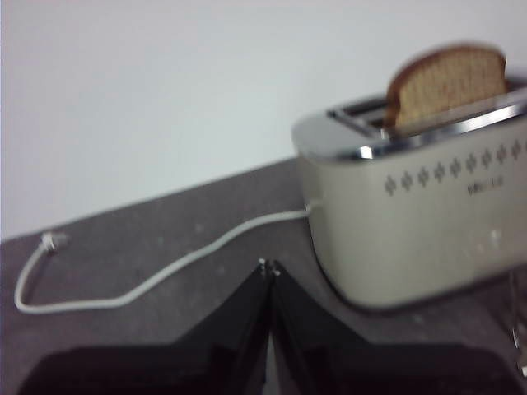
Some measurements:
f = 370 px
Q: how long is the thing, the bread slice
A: 4.0in
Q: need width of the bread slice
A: 1.8in
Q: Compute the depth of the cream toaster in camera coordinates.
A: 12.0in
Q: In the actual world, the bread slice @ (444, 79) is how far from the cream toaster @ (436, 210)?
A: 4.2in
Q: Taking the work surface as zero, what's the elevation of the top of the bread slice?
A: 8.9in
